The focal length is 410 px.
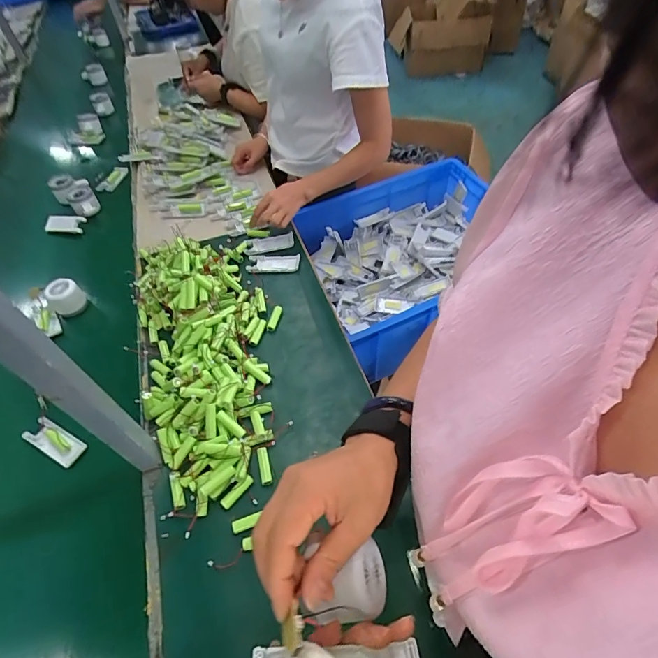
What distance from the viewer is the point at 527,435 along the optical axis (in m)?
0.236

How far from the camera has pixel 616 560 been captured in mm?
192

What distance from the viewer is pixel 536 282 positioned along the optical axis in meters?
0.236

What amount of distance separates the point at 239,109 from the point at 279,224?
24.00 inches

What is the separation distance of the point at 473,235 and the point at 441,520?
8.08 inches

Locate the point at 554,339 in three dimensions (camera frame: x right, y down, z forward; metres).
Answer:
(0.125, 0.006, 0.224)

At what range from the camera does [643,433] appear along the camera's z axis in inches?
7.49

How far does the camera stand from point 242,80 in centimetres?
119.8

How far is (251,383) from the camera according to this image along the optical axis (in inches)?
24.85

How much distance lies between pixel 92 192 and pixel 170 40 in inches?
39.35

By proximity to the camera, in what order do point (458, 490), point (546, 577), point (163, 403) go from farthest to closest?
point (163, 403) → point (458, 490) → point (546, 577)

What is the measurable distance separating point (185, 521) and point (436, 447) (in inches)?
15.86

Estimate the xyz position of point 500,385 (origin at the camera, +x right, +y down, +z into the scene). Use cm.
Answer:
(10.4, 3.4, 24.6)

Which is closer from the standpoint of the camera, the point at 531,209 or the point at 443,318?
the point at 531,209

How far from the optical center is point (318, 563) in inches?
10.41

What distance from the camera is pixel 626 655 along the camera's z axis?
16.7 centimetres

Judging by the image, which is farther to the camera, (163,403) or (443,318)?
(163,403)

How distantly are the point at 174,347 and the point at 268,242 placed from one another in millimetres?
300

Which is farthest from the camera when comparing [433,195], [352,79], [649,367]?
[433,195]

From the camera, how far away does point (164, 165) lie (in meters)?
1.021

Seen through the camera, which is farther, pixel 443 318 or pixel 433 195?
pixel 433 195

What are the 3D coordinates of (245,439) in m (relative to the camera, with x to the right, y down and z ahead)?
(-0.118, 0.157, 0.578)

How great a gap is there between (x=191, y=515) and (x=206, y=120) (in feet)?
3.253
